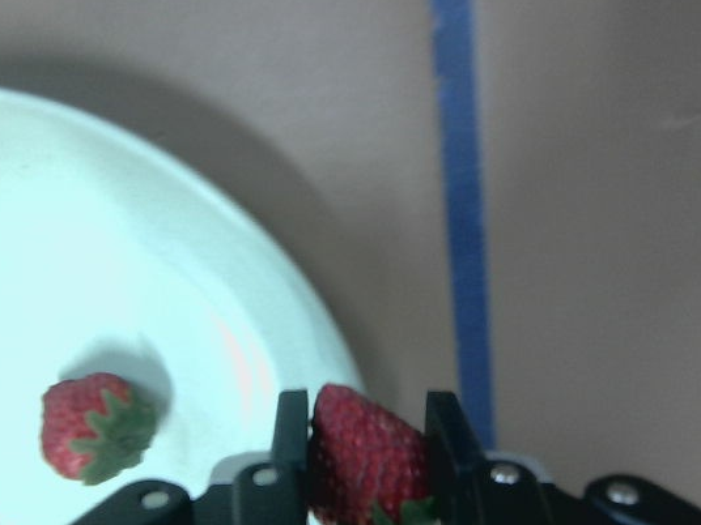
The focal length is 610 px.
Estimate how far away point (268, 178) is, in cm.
16.8
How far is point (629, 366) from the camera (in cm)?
17.5
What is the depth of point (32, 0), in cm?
15.8
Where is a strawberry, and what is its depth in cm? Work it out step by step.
Position in the image: (98, 427)
Opposite edges: (42, 428), (153, 428)
Size in pixels = 153 - 42 = 111 px
Real size ~ 3.4 cm
Depth = focal length * real size / size in pixels = 610 * 3.4 / 111 = 18.7 cm
